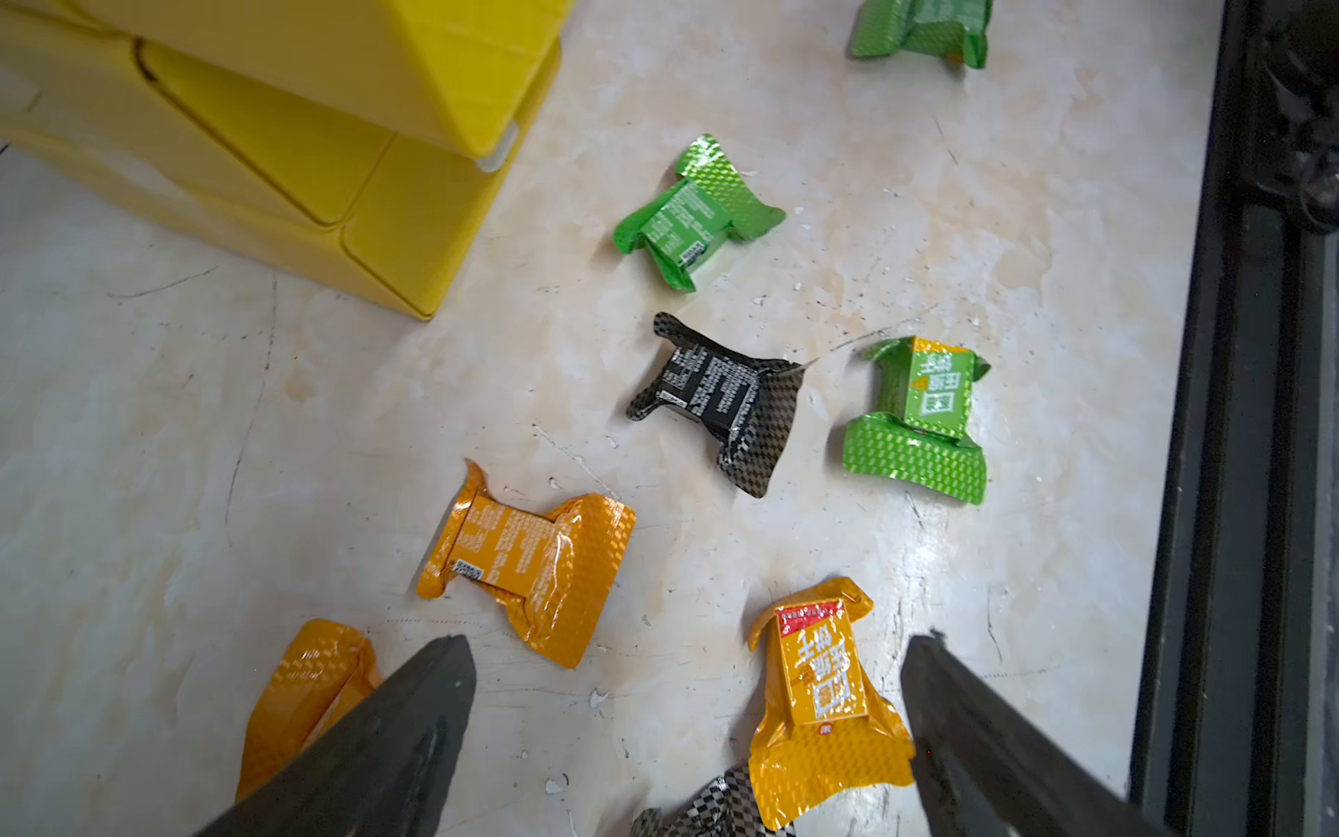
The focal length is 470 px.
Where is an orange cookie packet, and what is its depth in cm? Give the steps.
Position in the image: (546, 562)
Edge pixels: (445, 525), (609, 591)
Span in the image = √((609 − 445)² + (591 − 525)²) = 177 px
Physical span ≈ 8.0 cm
Depth = focal length × physical span ÷ span in the image = 470 × 8.0 ÷ 177 = 21.2 cm
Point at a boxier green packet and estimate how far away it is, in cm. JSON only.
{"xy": [708, 210], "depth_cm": 25.2}
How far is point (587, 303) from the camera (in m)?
0.259
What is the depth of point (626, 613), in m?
0.216
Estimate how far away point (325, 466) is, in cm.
23.9
